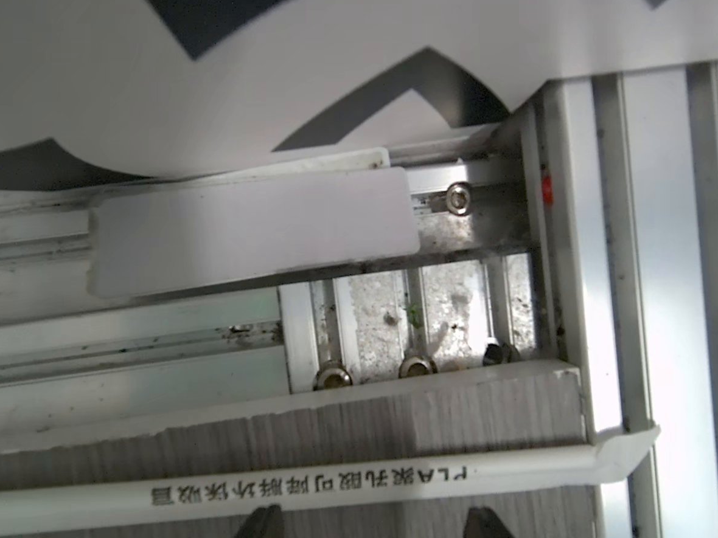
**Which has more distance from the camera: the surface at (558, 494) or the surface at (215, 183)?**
The surface at (215, 183).

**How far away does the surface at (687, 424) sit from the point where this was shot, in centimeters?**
11.6 cm.

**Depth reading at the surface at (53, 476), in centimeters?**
12.1 cm.

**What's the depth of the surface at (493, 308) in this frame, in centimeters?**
13.9 cm.

